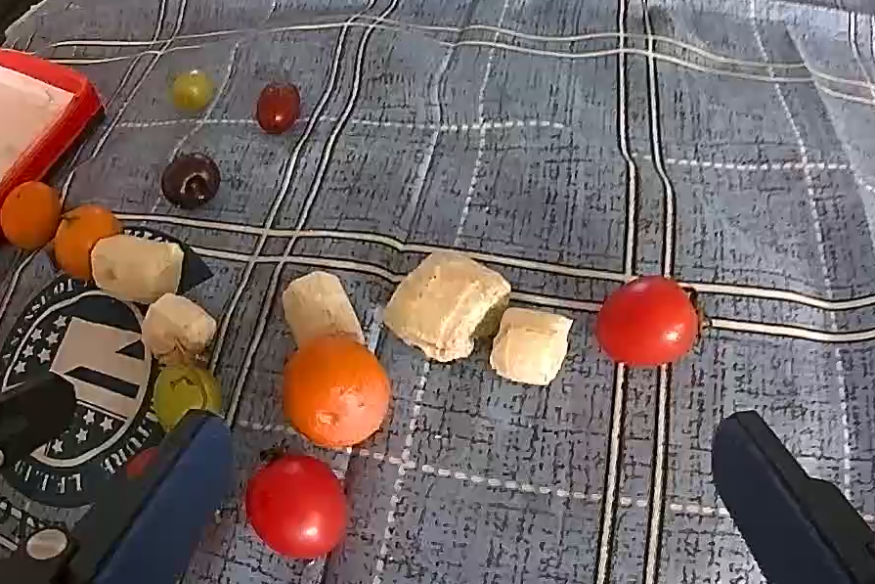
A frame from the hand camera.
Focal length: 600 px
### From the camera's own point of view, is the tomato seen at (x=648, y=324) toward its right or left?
Right.

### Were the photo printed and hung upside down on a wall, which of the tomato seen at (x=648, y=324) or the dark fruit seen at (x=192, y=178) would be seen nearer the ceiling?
The tomato.

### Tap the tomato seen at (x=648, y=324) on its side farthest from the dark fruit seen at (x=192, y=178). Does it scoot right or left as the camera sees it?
Left.

